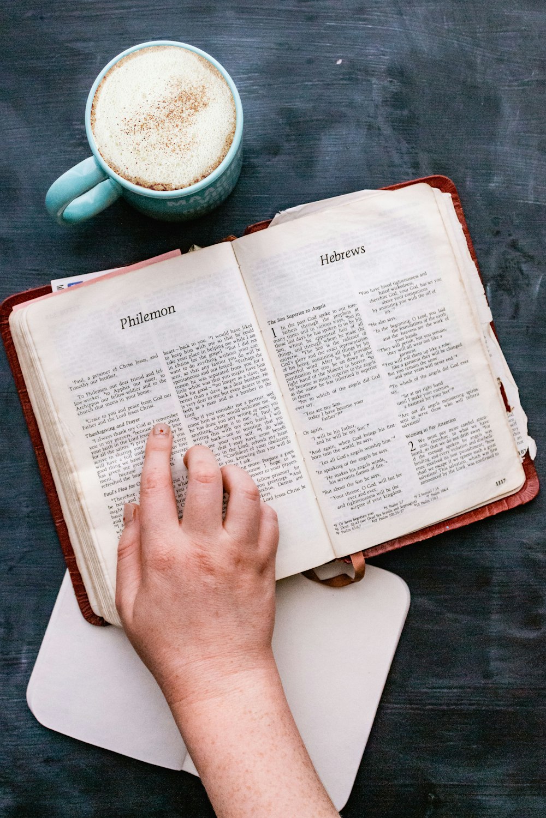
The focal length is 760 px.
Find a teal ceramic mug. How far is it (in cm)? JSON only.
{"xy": [111, 186], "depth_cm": 41.2}
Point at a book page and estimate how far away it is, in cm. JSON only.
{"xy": [175, 384], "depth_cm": 45.9}
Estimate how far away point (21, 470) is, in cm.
47.7
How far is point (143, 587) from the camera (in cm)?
42.5
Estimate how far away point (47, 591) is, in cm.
47.9
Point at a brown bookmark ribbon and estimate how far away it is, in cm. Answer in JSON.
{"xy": [341, 577], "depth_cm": 47.4}
